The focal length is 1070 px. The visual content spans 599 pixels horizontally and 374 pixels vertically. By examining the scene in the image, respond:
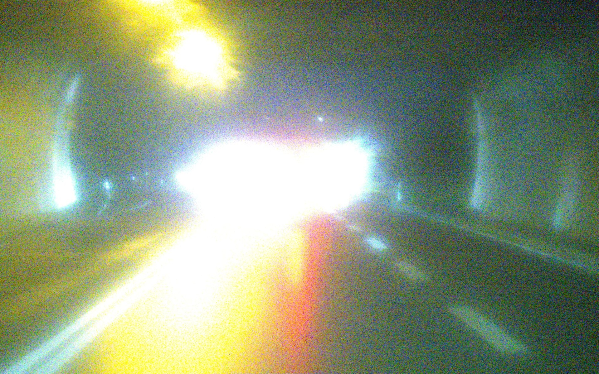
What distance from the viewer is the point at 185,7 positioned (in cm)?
2250

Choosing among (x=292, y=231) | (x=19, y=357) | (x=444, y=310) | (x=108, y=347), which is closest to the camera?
(x=19, y=357)

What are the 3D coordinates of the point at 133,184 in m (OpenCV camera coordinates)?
(-8.43, 0.09, 55.05)

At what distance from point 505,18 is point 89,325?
14.4m

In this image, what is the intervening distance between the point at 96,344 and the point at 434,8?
1392 centimetres

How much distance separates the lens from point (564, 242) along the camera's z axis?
70.1 feet

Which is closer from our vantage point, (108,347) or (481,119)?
(108,347)

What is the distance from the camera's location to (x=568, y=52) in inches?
936

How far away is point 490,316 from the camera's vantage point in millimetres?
10849

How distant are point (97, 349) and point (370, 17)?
15.2 metres

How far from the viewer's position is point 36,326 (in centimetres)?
921

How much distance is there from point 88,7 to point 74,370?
52.6 ft

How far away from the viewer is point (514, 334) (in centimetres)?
995

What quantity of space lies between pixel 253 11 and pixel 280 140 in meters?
5.92

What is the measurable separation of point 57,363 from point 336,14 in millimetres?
15375

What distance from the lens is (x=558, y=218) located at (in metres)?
26.6

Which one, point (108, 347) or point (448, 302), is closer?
point (108, 347)

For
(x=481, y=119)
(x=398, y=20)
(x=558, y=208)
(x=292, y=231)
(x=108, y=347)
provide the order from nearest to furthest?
(x=108, y=347) → (x=398, y=20) → (x=558, y=208) → (x=292, y=231) → (x=481, y=119)

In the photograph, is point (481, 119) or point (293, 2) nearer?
point (293, 2)

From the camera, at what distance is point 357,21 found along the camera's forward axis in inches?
934

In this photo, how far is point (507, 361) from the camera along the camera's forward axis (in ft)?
28.3

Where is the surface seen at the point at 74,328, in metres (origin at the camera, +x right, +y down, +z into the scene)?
(-2.09, 1.35, 10.03)

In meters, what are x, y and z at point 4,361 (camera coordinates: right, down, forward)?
(-2.20, 1.33, 8.01)
